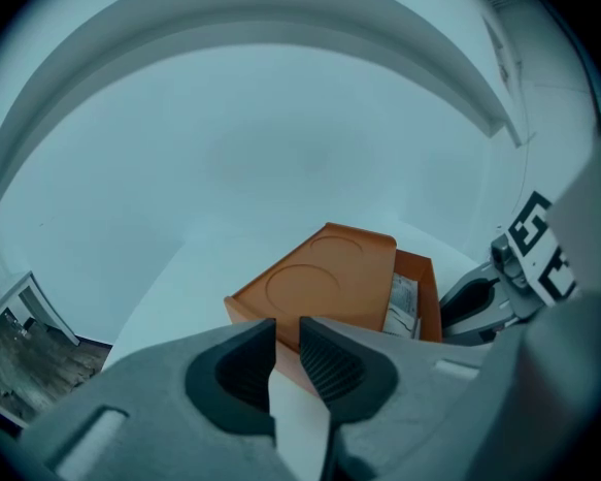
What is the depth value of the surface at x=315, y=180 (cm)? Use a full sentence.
The camera depth at the surface at x=315, y=180 is 45.6 centimeters.
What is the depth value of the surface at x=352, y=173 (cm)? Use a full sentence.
The camera depth at the surface at x=352, y=173 is 47.4 centimeters.
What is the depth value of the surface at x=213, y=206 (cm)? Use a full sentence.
The camera depth at the surface at x=213, y=206 is 40.7 centimeters.
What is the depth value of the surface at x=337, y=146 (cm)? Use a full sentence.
The camera depth at the surface at x=337, y=146 is 42.5 centimeters.
